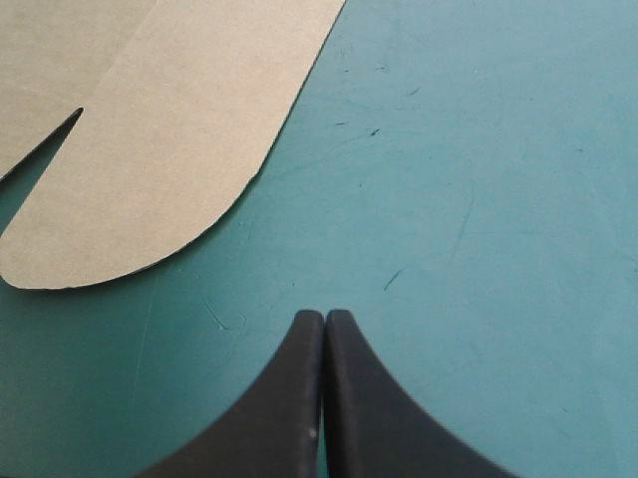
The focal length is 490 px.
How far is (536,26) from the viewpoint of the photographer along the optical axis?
0.280m

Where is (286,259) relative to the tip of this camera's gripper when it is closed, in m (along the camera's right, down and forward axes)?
(-0.016, -0.012, 0.108)

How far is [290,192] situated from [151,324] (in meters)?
0.088

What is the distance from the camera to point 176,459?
0.062 m

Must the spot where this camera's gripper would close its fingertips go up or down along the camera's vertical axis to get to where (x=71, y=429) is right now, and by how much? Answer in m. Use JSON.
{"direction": "down", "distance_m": 0.056}

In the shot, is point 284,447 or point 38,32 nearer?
point 284,447

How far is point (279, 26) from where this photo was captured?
27.4 centimetres

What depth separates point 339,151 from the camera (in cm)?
25.1

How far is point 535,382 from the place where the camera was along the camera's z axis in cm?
20.7

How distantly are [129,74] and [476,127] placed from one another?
0.598 ft

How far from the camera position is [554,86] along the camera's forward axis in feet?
0.867

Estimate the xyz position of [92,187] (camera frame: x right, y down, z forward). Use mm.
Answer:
(-105, -13, 232)

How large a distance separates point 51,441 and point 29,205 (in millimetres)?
103

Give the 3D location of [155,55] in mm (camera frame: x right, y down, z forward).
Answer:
(-87, -86, 264)

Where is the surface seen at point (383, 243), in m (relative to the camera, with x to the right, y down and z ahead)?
(0.031, 0.013, 0.232)

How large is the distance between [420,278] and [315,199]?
0.205ft

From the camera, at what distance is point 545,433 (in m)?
0.199

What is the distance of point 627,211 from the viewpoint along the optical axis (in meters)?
0.236

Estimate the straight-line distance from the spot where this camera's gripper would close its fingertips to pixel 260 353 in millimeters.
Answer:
99

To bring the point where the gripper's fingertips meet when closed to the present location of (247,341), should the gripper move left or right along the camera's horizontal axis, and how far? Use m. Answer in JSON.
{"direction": "left", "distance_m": 0.032}

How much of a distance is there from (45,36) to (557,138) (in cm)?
27.7

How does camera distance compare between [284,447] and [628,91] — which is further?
[628,91]

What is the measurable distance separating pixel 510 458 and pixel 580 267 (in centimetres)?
9.0

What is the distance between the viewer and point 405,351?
0.213 metres

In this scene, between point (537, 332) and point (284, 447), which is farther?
point (537, 332)
